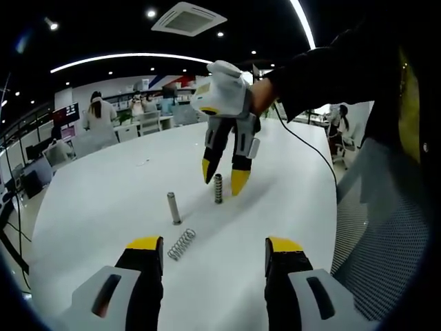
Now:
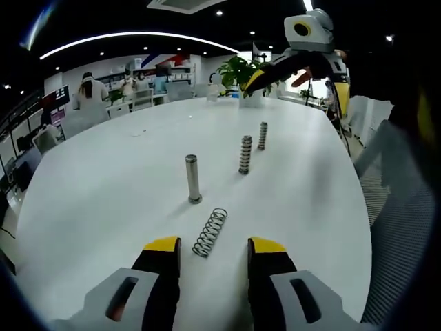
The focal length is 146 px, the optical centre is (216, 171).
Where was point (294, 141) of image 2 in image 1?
[278, 168]
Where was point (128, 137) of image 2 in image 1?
[133, 165]
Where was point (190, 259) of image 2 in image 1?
[167, 260]
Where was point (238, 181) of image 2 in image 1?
[213, 208]
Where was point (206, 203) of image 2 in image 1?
[184, 225]
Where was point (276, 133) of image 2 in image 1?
[263, 159]
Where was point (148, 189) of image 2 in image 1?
[146, 212]
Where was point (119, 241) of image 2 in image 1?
[122, 246]
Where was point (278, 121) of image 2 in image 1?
[269, 147]
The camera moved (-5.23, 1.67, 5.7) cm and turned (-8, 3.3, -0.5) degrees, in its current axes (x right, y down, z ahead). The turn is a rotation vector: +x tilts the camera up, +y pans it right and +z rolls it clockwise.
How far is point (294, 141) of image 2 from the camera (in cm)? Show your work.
Same point in image 1: (278, 168)
Lens distortion: too large to triangulate
Depth ≈ 34.8 cm
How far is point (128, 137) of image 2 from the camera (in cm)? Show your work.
Same point in image 1: (133, 165)
Lens distortion: too large to triangulate
Depth ≈ 38.6 cm
